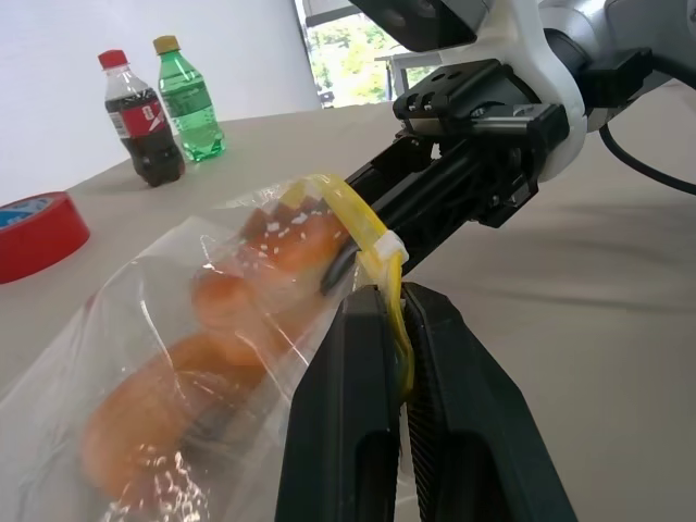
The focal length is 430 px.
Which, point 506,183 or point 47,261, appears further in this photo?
point 47,261

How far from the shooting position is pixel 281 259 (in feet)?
0.450

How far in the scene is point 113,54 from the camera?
48.5 cm

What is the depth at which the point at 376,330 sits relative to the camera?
74mm

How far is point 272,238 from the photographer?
0.460ft

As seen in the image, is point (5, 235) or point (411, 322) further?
point (5, 235)

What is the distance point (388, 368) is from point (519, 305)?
15.7 cm

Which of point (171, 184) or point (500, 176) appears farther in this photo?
point (171, 184)

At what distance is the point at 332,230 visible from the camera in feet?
0.427

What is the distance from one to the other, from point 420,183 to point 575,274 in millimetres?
121

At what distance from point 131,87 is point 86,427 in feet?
1.406

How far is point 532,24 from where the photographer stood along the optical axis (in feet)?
0.446

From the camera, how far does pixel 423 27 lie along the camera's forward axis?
13.5cm

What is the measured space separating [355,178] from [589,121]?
0.316 ft

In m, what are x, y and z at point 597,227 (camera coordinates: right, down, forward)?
(0.140, -0.020, 0.240)

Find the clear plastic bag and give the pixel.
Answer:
[206,359]

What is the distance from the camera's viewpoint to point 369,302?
0.269 ft

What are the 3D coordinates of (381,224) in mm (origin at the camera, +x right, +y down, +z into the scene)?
(8, -10, 111)
